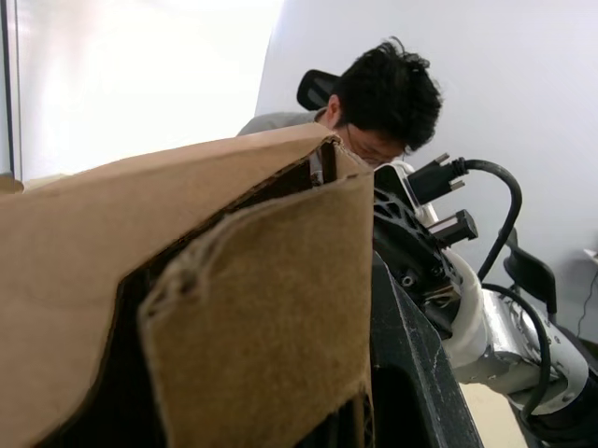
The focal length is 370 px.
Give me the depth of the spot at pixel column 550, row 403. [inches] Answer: 10 inches.
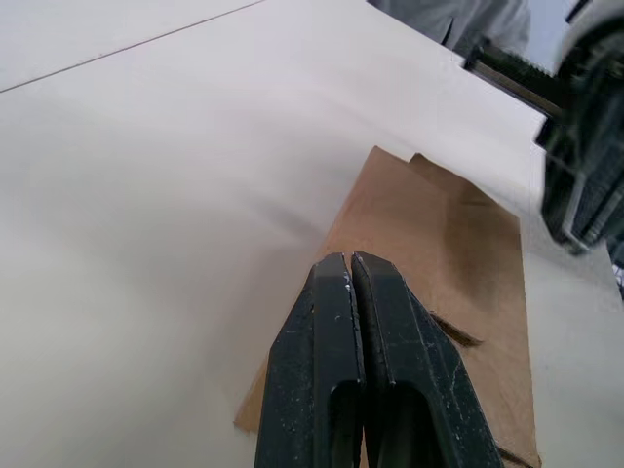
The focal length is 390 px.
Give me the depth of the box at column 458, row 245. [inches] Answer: 5 inches.
